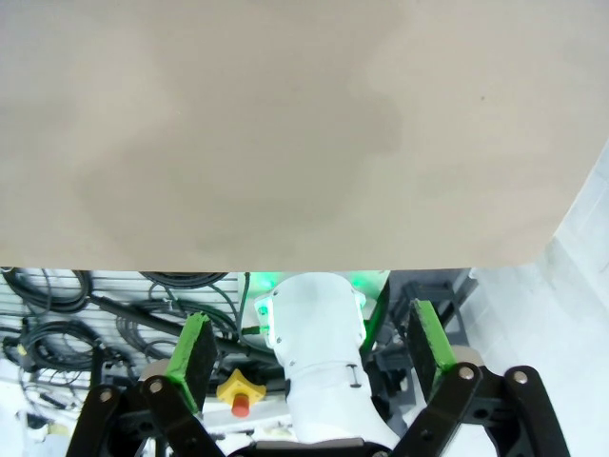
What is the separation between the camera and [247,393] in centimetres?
65.0

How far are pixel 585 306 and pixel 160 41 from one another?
4.844ft

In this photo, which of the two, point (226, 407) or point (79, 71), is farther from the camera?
point (226, 407)

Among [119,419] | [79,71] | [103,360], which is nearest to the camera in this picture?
[119,419]

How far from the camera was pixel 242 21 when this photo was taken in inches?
6.75

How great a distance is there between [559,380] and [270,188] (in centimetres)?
146.8

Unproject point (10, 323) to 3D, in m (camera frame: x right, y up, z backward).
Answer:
(-0.608, -0.184, -0.542)

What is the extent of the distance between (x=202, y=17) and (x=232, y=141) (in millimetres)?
84

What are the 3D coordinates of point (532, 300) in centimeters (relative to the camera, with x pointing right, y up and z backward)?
(101.0, -27.1, -122.4)

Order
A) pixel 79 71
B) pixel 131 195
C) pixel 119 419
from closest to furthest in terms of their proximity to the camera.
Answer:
pixel 119 419 < pixel 79 71 < pixel 131 195

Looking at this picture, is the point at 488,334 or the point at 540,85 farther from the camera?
the point at 488,334

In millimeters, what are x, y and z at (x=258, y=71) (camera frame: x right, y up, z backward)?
(-22, 99, -192)

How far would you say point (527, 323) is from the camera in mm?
1231

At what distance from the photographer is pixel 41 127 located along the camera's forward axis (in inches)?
8.00

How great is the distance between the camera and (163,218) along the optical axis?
0.259 metres

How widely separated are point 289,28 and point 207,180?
0.388 feet

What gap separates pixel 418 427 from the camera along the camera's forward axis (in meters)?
0.071

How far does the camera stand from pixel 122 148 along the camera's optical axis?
0.722 ft

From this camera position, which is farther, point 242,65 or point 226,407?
point 226,407

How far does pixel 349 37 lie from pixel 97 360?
0.694 meters

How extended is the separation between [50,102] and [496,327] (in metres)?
1.718

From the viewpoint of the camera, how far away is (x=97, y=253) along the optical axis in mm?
283

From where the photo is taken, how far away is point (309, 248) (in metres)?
0.279
